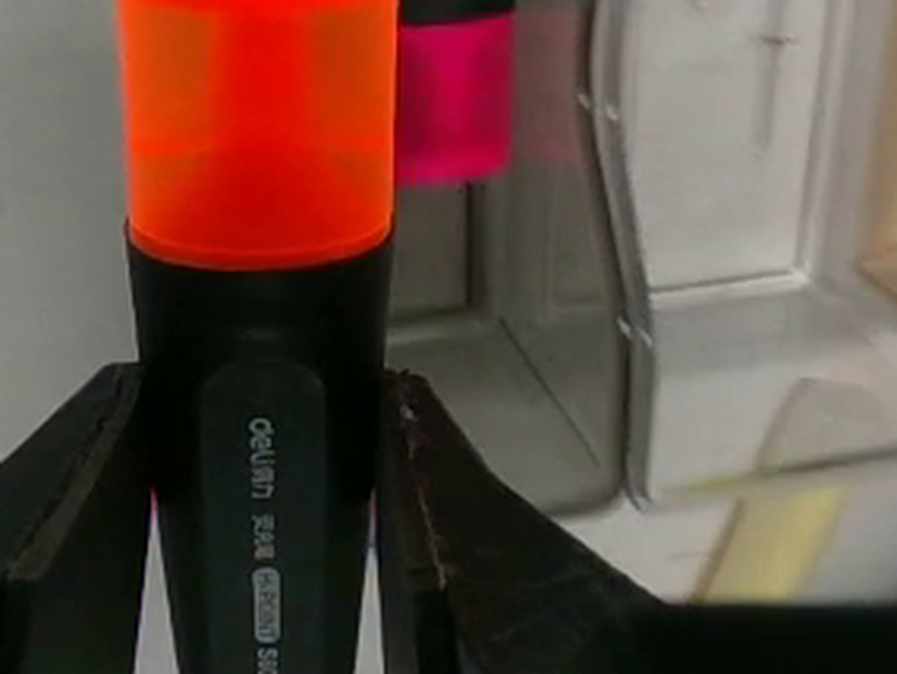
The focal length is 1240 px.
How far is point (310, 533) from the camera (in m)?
0.14
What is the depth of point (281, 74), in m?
0.11
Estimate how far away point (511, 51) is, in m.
0.23
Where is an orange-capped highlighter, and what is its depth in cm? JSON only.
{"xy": [253, 1], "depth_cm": 10.8}
